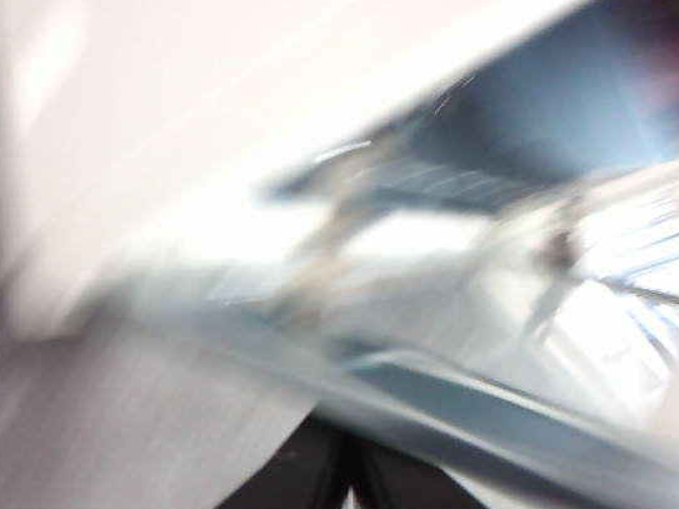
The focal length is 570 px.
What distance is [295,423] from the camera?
0.24m

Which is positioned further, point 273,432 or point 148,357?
point 273,432

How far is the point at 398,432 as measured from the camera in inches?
3.88

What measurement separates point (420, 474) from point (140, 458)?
5.21 inches

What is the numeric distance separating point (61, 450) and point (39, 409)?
0.045 ft

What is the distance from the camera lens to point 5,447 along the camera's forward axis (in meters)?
0.15

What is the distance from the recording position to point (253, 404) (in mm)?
229

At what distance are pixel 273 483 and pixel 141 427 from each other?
122mm

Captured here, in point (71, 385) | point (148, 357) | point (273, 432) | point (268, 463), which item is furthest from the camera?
point (273, 432)

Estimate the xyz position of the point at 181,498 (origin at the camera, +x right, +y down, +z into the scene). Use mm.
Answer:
(-52, 81, 191)

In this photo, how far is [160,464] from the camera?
0.619 ft

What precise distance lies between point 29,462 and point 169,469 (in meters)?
0.05

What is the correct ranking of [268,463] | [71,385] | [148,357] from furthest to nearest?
[148,357]
[71,385]
[268,463]

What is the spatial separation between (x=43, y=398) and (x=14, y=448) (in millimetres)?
15

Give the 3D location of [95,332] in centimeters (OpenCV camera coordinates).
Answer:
(-7.8, 2.5, 18.5)

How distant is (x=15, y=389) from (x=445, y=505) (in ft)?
0.45

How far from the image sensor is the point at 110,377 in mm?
184

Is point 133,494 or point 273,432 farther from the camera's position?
point 273,432

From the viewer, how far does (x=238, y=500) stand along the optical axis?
7.8cm

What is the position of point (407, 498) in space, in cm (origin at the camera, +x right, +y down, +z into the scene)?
(0.9, 3.2, 7.5)

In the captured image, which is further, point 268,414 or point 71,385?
point 268,414

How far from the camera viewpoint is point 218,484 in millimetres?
204

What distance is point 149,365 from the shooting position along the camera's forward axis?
0.647 ft
